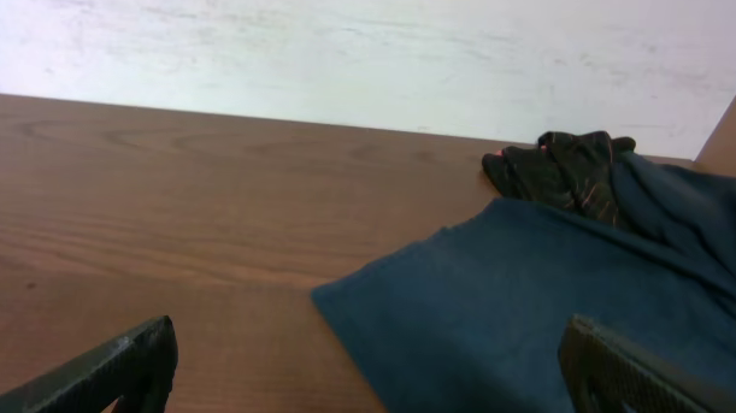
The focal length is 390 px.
For this photo, is the spot at (x=671, y=222) or the spot at (x=678, y=66) closer to the camera?
the spot at (x=671, y=222)
How far does the camera sit from the spot at (x=192, y=11) (centimetres)?
51.6 cm
Depth reading at the spot at (x=435, y=266) (centimetres)?
35.4 cm
Estimate the camera's range to the spot at (x=542, y=192). Give it in centimetres.
43.3 cm
How much distance lies between the spot at (x=671, y=222) and the spot at (x=341, y=395), point to point (centimetres)?
34.5 cm
